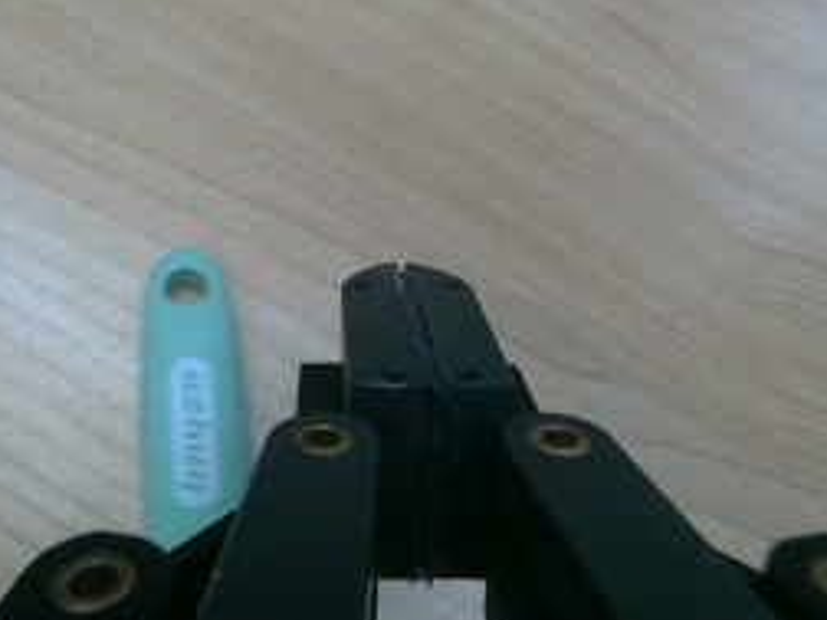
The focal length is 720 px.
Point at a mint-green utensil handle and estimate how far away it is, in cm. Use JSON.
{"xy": [191, 405], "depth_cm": 12.0}
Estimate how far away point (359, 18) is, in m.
0.171
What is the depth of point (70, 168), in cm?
14.3
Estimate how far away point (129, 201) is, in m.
0.142
